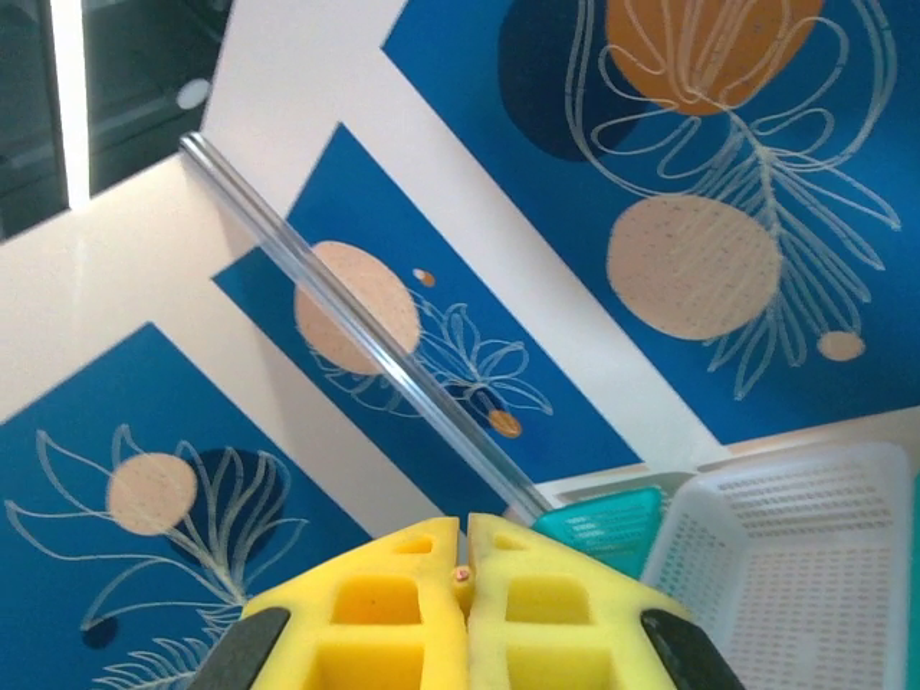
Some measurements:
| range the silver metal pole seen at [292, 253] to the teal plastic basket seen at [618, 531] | 0.66 m |
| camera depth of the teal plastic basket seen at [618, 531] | 0.84 m |
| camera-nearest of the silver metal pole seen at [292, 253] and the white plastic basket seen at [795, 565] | the white plastic basket |
